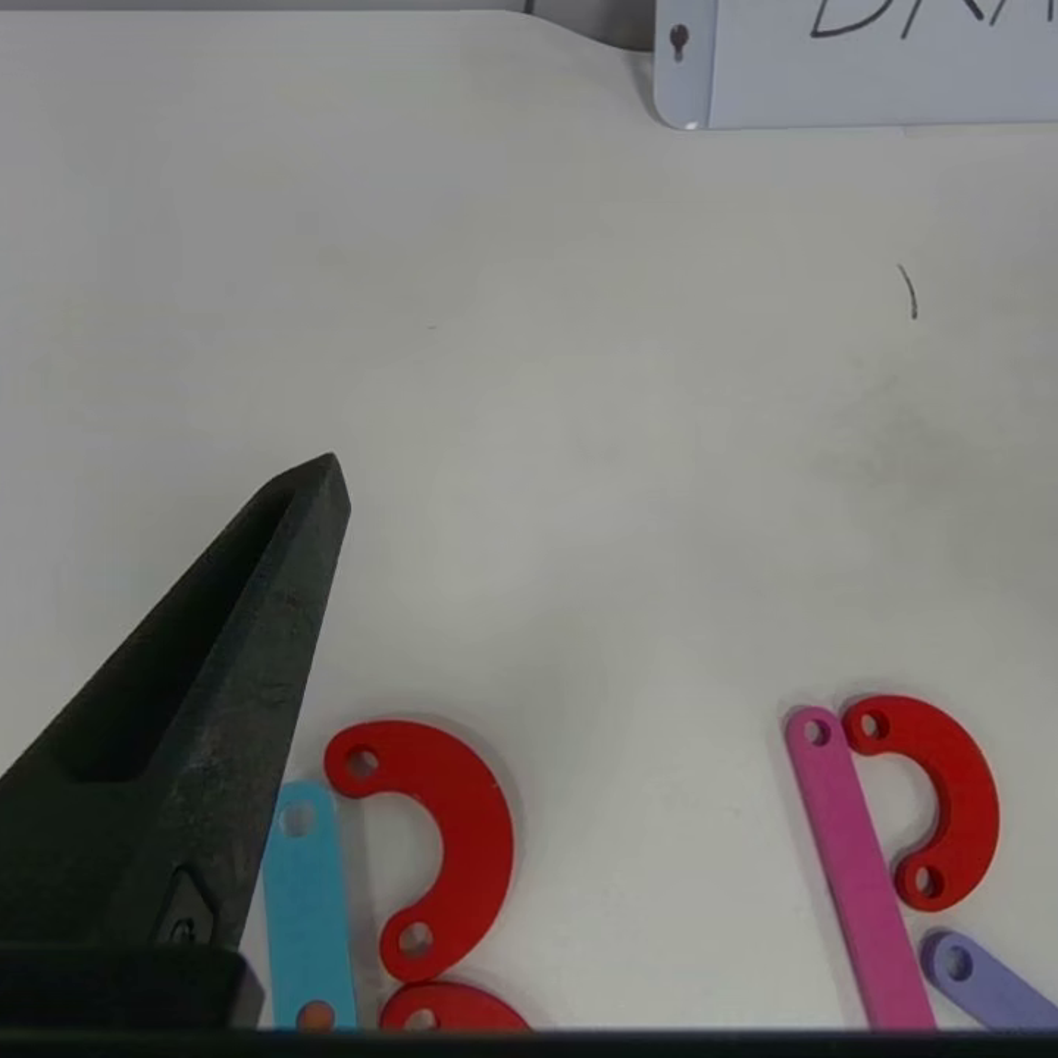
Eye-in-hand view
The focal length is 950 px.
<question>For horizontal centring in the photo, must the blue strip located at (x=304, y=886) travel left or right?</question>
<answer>right</answer>
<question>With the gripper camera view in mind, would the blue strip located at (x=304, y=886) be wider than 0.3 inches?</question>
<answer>yes</answer>
